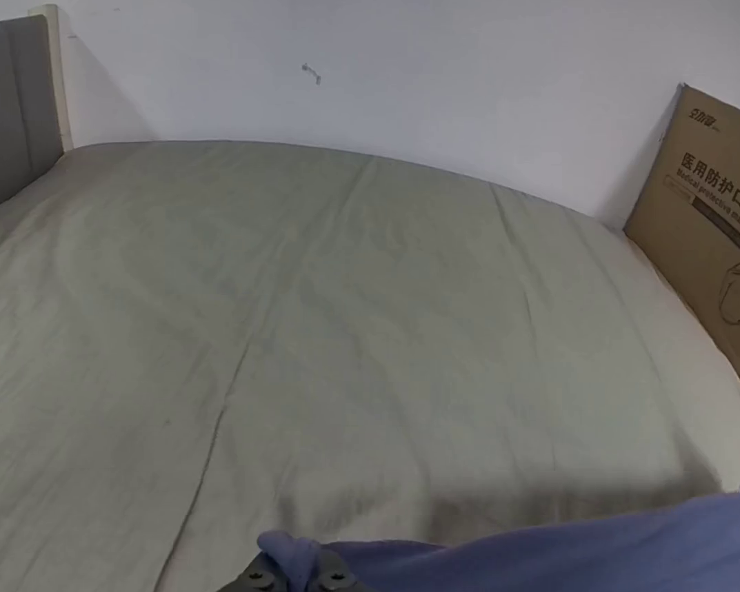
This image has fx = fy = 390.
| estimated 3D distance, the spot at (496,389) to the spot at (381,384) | 11.6 cm |
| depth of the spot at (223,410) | 28.4 cm |
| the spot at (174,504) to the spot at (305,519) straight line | 9.0 cm |
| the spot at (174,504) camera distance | 20.9 cm |
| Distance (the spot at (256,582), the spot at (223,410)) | 23.1 cm |
